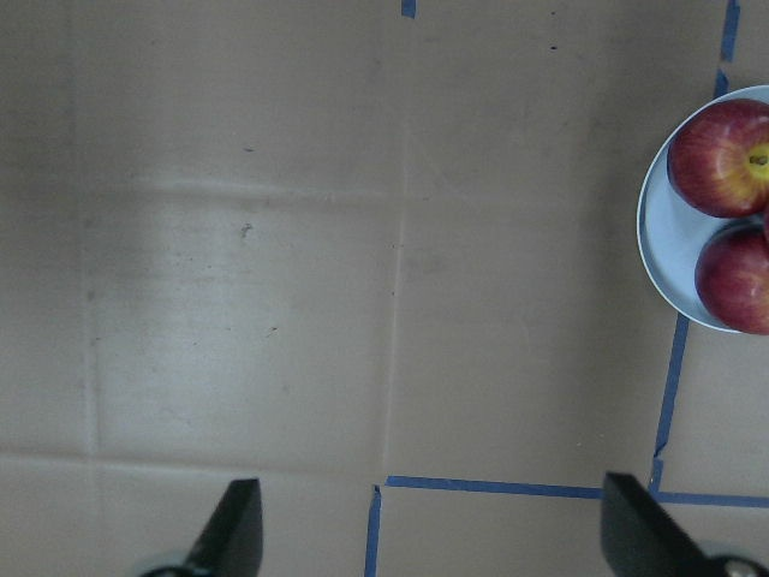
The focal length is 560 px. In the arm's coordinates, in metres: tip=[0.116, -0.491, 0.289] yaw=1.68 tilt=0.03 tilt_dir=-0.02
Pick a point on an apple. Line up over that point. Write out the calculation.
Apple: pixel (719, 150)
Going straight down, the gripper lands at: (406, 316)
Gap right in the image ≈ 0.198 m
Gap up in the image ≈ 0.115 m
Image right, in the arm's axes = (cos(yaw), sin(yaw)) = (cos(1.68), sin(1.68)) = (-0.109, 0.994)
Image up, in the arm's axes = (-sin(yaw), cos(yaw)) = (-0.994, -0.109)
Move = gap right × image right + gap up × image up = 0.198 × (-0.109, 0.994) + 0.115 × (-0.994, -0.109) = (-0.136, 0.184) m
Target = tip + move = (0.116, -0.491) + (-0.136, 0.184) = (-0.020, -0.307) m
Distance to move = √((-0.136)² + 0.184²) = 0.229 m
Lined up to begin with (within 0.02 m)? 0.229 ≥ 0.02, so no
